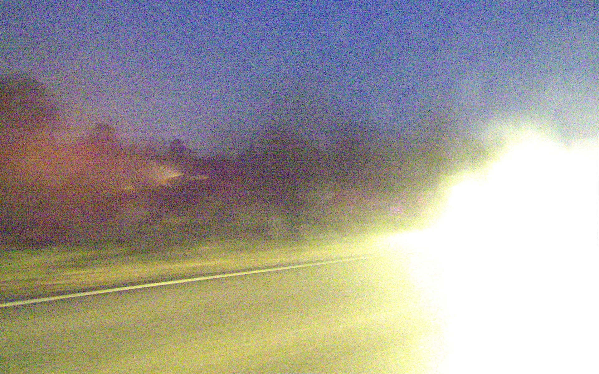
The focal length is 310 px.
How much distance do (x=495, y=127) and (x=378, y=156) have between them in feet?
31.3

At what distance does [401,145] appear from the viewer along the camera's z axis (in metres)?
13.1

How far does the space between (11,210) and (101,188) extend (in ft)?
6.06

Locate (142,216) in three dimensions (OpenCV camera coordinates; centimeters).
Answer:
(-414, 68, 797)

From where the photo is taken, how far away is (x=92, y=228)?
722 centimetres

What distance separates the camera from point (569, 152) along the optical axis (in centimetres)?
2217

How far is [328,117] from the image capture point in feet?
37.0

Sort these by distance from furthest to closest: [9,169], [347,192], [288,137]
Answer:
[347,192] > [288,137] > [9,169]

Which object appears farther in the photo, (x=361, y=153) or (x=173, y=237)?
(x=361, y=153)

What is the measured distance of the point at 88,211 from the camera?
7911mm

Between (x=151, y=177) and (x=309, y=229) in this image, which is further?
(x=309, y=229)

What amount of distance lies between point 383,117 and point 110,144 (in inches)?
391

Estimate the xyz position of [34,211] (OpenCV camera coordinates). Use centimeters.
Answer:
(-615, 48, 706)

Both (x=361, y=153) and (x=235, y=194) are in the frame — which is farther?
(x=361, y=153)

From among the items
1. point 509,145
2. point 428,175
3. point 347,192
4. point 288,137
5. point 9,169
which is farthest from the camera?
point 509,145

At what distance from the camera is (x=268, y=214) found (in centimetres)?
978

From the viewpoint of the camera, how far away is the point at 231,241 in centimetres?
812

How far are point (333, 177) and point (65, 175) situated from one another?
26.4 feet

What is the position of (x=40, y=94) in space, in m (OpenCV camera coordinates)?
(-6.02, -2.10, 7.06)

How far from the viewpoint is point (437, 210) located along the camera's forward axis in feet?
47.2

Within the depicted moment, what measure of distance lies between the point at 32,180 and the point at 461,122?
664 inches

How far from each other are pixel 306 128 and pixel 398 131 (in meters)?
4.93

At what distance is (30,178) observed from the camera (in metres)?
7.76
